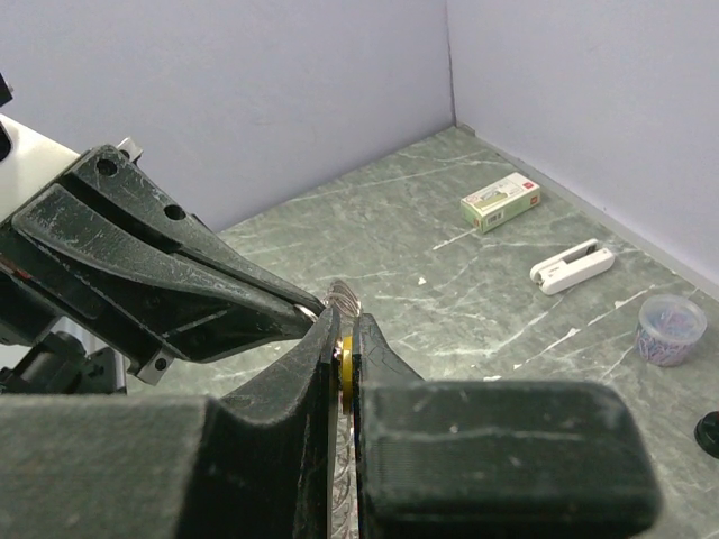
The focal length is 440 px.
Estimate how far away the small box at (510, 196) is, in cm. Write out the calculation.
Actual span ≈ 11.7 cm
Opposite edges: (466, 219), (536, 184)
Span in the image = √((536 − 466)² + (219 − 184)²) = 78 px
Depth = focal length × actual span / span in the image = 440 × 11.7 / 78 = 66.0 cm
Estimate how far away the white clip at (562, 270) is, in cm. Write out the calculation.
Actual span ≈ 10.1 cm
Opposite edges: (536, 283), (608, 250)
Span in the image = √((608 − 536)² + (283 − 250)²) = 79 px
Depth = focal length × actual span / span in the image = 440 × 10.1 / 79 = 56.3 cm
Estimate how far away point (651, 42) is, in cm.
48.7
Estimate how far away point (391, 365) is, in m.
0.09
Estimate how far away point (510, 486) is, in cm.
3.0
